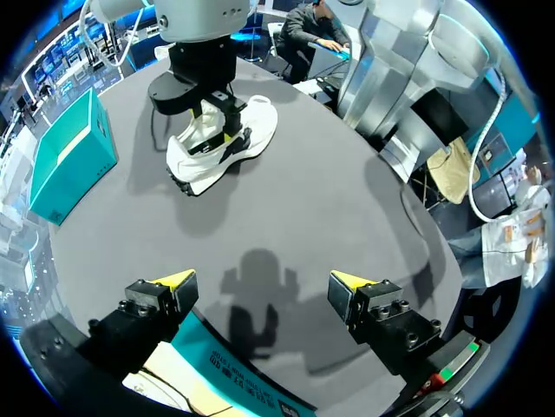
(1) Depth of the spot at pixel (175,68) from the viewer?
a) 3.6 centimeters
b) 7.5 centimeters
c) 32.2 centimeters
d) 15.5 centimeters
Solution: d) 15.5 centimeters
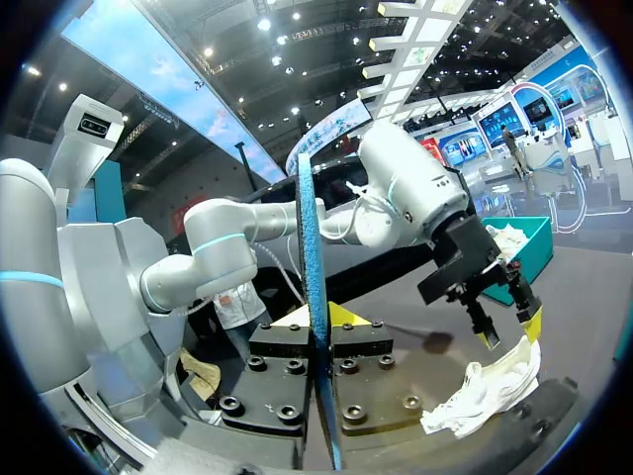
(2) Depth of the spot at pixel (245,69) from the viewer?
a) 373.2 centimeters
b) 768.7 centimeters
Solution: a) 373.2 centimeters
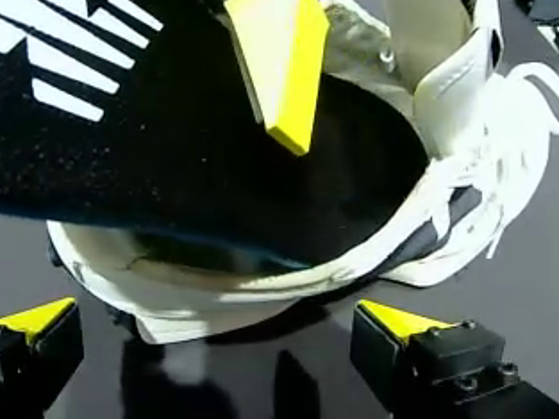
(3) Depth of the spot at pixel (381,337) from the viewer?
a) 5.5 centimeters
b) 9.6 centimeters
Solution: b) 9.6 centimeters
